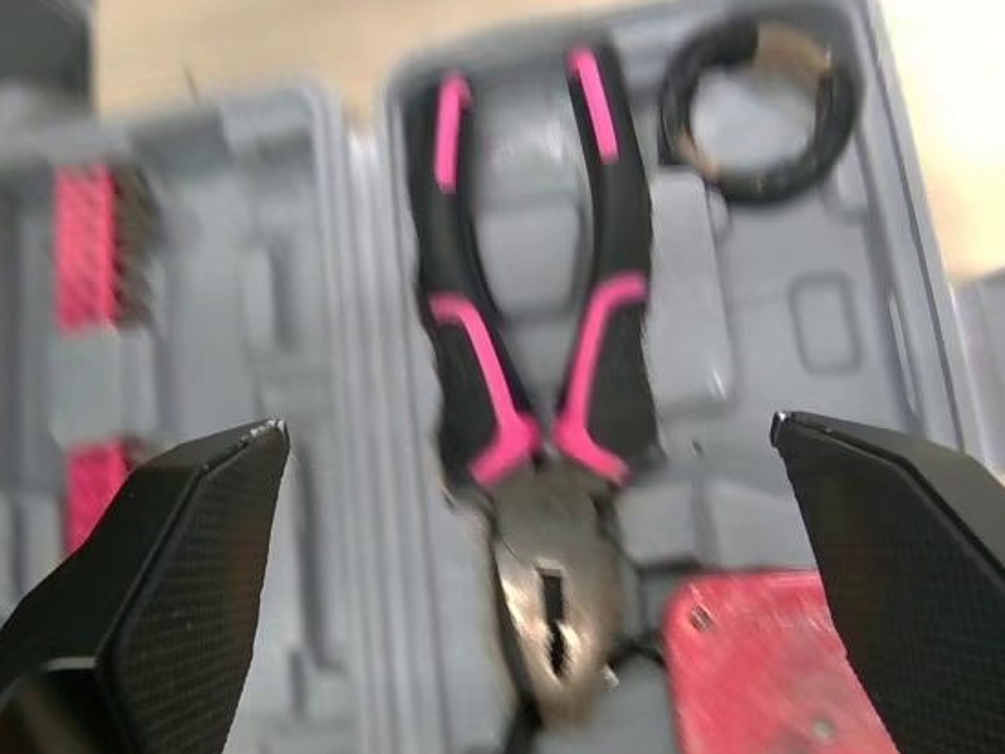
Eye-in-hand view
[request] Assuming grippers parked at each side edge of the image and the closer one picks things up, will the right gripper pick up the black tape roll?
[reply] yes
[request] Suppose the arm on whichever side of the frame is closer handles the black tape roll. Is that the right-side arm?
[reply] yes
